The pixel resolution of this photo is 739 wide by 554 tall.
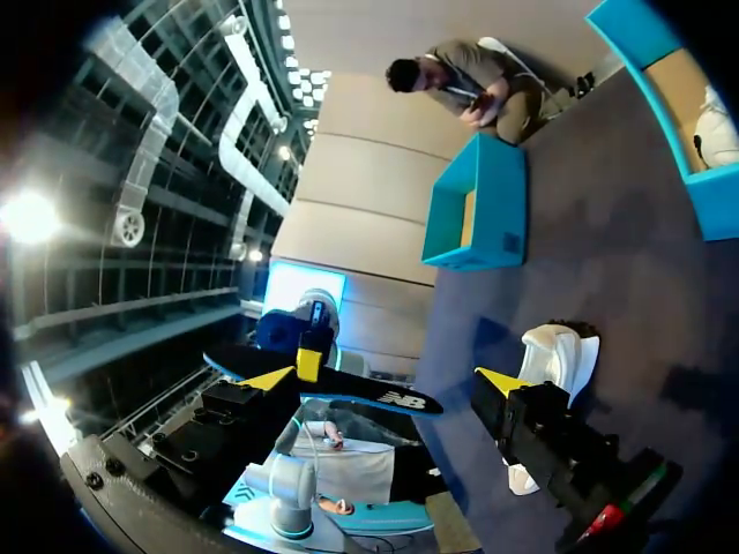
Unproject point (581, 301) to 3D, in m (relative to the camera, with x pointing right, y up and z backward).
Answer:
(0.314, -0.029, -0.299)

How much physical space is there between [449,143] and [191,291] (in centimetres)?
586.9

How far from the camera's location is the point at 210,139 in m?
3.218

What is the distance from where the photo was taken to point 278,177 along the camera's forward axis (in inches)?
224.25

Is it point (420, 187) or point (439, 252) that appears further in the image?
point (420, 187)

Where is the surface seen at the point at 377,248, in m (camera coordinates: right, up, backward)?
(-0.083, 0.318, -2.184)

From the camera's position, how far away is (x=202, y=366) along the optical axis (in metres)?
4.618

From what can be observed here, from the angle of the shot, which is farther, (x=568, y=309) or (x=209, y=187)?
(x=209, y=187)

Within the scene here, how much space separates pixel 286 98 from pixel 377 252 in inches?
227.46

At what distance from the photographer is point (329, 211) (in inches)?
87.06

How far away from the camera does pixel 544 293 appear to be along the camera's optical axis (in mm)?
396

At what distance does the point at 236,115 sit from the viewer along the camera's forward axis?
3344mm

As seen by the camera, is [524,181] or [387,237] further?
[387,237]

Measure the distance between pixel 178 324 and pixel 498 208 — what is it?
18.387ft

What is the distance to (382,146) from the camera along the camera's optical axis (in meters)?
2.262

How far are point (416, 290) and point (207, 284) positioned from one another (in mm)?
5487

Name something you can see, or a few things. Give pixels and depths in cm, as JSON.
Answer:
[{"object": "shoe", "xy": [560, 352], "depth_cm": 24.2}]

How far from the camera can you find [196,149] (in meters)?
3.118
